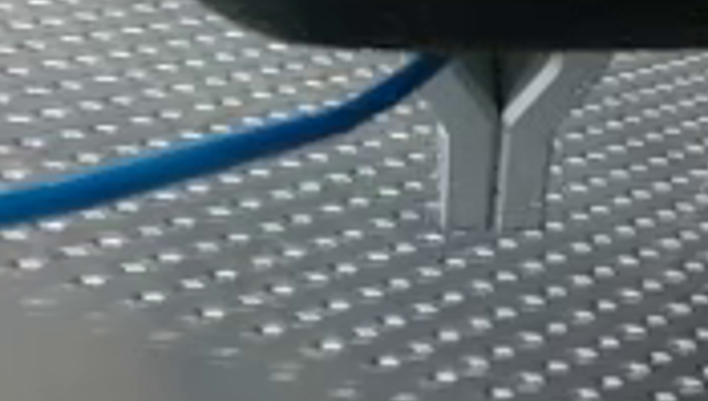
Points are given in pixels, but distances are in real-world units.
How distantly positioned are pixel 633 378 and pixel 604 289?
0.044 meters

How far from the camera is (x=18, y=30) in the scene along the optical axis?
498 mm

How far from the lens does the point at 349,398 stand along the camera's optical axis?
39.0 centimetres

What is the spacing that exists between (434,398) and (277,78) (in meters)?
0.176

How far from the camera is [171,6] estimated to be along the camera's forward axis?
543 mm

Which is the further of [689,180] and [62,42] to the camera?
[689,180]

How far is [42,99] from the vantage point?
18.39 inches

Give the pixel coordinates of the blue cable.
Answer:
(34, 204)

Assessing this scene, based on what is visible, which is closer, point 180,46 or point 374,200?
point 374,200

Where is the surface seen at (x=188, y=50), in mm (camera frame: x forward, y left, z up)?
(517, 70, 63)

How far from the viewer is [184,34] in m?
0.526

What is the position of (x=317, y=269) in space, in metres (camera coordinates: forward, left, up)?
(0.433, 0.013, -0.024)

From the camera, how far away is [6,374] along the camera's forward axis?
0.362 meters

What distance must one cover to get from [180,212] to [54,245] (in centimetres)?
4.7

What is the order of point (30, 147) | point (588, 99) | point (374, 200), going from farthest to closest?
point (588, 99), point (374, 200), point (30, 147)

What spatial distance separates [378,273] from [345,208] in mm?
35

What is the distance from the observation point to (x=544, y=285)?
1.504 feet

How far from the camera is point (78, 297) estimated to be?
39.3cm
